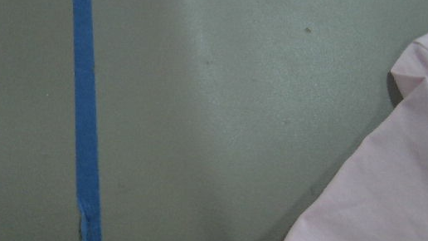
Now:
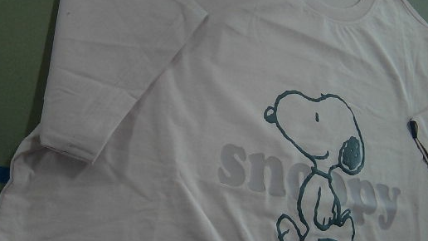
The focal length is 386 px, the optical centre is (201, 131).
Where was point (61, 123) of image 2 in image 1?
out of view
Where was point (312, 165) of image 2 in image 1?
out of view
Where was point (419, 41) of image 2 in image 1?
out of view
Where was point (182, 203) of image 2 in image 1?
out of view
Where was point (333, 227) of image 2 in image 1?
out of view
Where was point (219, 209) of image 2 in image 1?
out of view
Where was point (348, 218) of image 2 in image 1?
out of view
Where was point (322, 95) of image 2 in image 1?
out of view
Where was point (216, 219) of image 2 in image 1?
out of view
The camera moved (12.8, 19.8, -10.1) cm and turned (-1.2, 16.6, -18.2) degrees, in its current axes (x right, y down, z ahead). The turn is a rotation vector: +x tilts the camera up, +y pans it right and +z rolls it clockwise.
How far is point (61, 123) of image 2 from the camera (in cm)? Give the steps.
Same point in image 1: out of view, so can't triangulate
Depth ≈ 26.0 cm
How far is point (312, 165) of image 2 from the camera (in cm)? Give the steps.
Same point in image 1: out of view, so can't triangulate
Depth ≈ 35.5 cm
